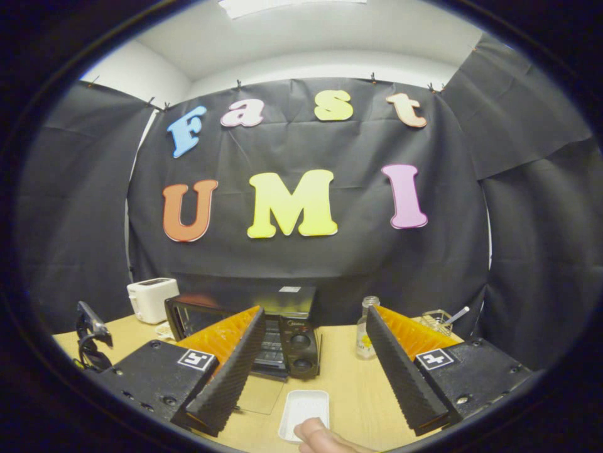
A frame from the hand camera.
3D distance between the oven at (x=286, y=333) and the toaster at (x=151, y=299):
60 cm.
the oven at (x=286, y=333) distance from viewpoint:
33 cm.
more remote of the surface at (x=452, y=192) and the toaster at (x=151, y=299):
The surface at (x=452, y=192).
Euclidean the surface at (x=276, y=318)–the surface at (x=440, y=232):
75 cm.
3D dist the surface at (x=383, y=175) to the surface at (x=473, y=241):
54 cm.
range to the surface at (x=433, y=289):
67 cm.
relative depth the surface at (x=440, y=232) wrt the surface at (x=276, y=318):
36 cm.
